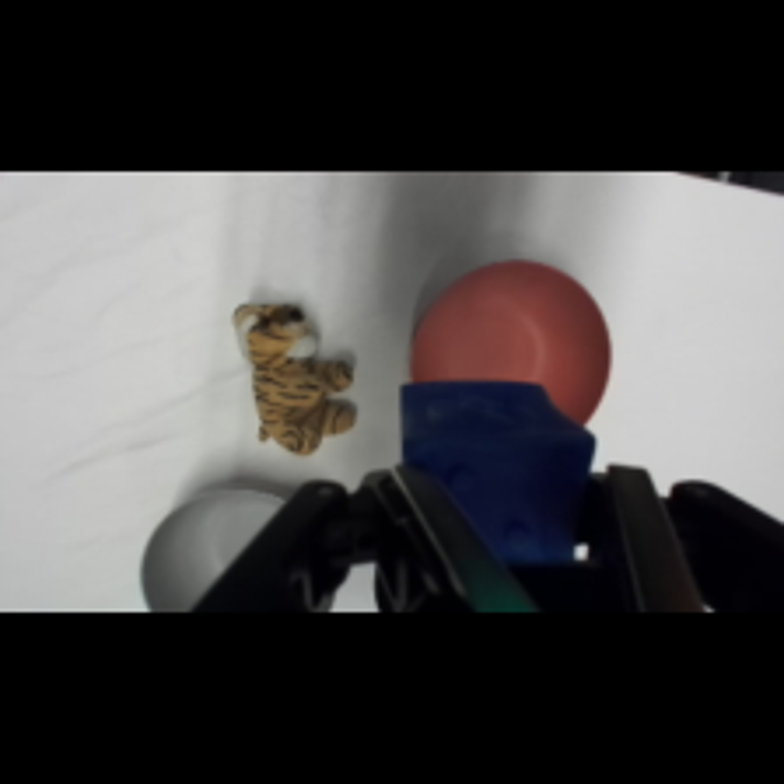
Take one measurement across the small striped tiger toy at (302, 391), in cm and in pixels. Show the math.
Real size ~ 12.4 cm
Edges: (284, 307), (315, 448)
Size in the image = sqrt((315 - 284)**2 + (448 - 307)**2) = 144 px
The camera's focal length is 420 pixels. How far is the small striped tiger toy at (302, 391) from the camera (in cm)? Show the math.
Depth = focal length * real size / size in the image = 420 * 12.4 / 144 = 36.2 cm
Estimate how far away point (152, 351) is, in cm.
40.5
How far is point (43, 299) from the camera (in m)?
0.390
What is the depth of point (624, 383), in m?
0.441
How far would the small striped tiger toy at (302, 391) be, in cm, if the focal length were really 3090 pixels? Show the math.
Depth = focal length * real size / size in the image = 3090 * 12.4 / 144 = 266.1 cm
